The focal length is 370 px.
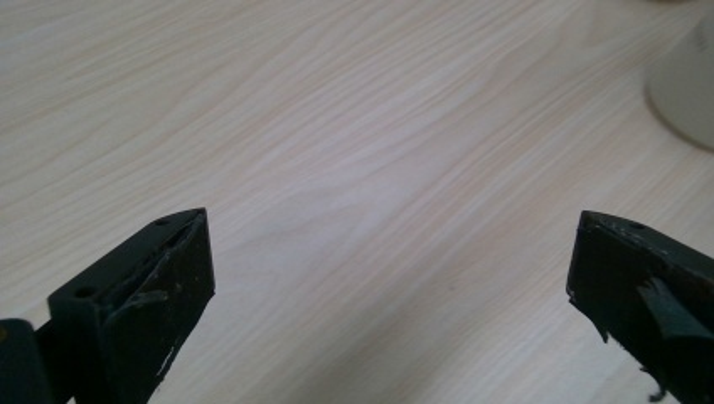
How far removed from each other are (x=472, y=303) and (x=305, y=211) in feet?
0.316

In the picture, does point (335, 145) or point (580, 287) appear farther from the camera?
point (335, 145)

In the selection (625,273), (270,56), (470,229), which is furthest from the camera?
(270,56)

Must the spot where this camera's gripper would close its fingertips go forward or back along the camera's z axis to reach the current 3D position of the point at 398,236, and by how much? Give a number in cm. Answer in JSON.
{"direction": "forward", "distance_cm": 7.7}

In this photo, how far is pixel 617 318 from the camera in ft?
0.250

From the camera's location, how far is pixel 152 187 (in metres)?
0.200

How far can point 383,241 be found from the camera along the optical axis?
0.622 feet

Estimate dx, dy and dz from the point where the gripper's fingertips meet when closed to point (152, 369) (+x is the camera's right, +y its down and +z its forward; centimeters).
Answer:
(-4.7, 2.3, -4.8)

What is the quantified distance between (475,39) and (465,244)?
0.511 ft

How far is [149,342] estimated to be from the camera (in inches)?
2.56

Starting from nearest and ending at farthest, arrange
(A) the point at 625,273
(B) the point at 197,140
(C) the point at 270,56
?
(A) the point at 625,273
(B) the point at 197,140
(C) the point at 270,56

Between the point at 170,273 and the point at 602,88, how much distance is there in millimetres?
275

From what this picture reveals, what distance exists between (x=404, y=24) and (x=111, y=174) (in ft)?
0.702

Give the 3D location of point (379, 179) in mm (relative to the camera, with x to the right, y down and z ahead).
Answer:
(13, -13, 205)

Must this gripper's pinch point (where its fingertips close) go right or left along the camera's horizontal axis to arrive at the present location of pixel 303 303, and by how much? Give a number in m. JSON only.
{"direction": "left", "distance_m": 0.035}

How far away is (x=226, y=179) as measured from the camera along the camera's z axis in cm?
20.4

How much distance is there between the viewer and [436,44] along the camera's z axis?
0.834 feet

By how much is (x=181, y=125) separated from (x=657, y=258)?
0.752ft

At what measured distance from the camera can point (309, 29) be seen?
25.8 cm

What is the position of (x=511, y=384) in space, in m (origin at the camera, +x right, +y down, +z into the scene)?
(0.068, 0.081, 0.161)

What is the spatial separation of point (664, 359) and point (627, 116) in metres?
0.217

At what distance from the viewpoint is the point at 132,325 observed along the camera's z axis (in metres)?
0.061

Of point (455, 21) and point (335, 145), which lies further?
point (455, 21)

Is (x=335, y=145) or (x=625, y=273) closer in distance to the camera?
(x=625, y=273)

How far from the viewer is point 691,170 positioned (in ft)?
0.694

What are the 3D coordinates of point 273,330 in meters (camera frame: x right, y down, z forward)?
(-0.039, 0.060, 0.169)

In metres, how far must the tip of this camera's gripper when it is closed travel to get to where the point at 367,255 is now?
0.075
